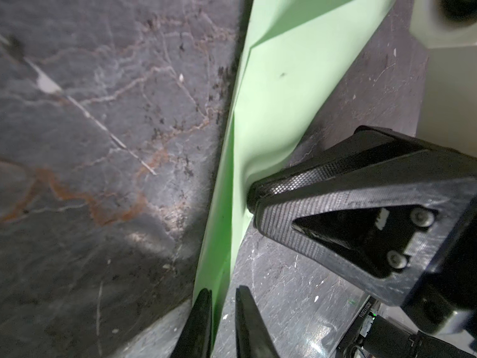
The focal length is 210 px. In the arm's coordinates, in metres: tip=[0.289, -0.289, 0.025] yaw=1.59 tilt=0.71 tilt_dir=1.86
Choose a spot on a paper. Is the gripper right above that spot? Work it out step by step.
Paper: pixel (279, 99)
Where the gripper would land: (215, 295)
Gap right in the image ~ 0.039 m
Gap up in the image ~ 0.080 m
Image right, in the arm's axes = (cos(yaw), sin(yaw)) = (cos(1.59), sin(1.59)) = (-0.019, 1.000)
Image up, in the arm's axes = (-sin(yaw), cos(yaw)) = (-1.000, -0.019)
Move = gap right * image right + gap up * image up = 0.039 * (-0.019, 1.000) + 0.080 * (-1.000, -0.019) = (-0.081, 0.037) m
New position = tip + move = (0.289, -0.289) + (-0.081, 0.037) = (0.208, -0.252) m
Length of the move = sqrt((-0.081)**2 + 0.037**2) = 0.089 m
Lined up (within 0.02 m)? 0.089 >= 0.02, so no
